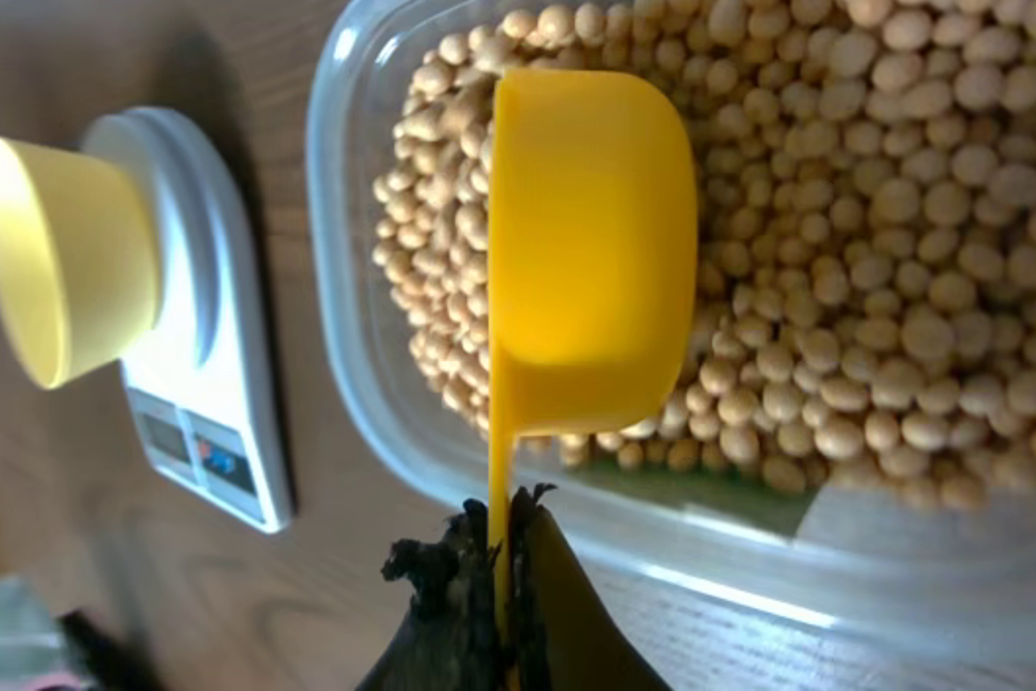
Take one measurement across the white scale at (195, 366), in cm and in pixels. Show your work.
True size ~ 21.8 cm
Opposite edges: (152, 109), (223, 509)
Apparent size = sqrt((223 - 152)**2 + (509 - 109)**2) = 406 px
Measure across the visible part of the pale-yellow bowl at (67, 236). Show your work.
True size ~ 10.0 cm
Opposite edges: (54, 149), (89, 370)
Apparent size = sqrt((89 - 54)**2 + (370 - 149)**2) = 224 px
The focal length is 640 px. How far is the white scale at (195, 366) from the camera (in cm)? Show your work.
Depth = focal length * true size / apparent size = 640 * 21.8 / 406 = 34.4 cm
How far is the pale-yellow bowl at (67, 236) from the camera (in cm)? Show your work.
Depth = focal length * true size / apparent size = 640 * 10.0 / 224 = 28.6 cm
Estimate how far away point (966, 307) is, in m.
0.10
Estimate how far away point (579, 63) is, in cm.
13.0
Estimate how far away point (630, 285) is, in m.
0.10
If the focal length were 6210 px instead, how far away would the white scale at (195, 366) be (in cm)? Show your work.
Depth = focal length * true size / apparent size = 6210 * 21.8 / 406 = 333.4 cm
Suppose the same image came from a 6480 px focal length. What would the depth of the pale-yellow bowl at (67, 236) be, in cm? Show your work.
Depth = focal length * true size / apparent size = 6480 * 10.0 / 224 = 289.3 cm
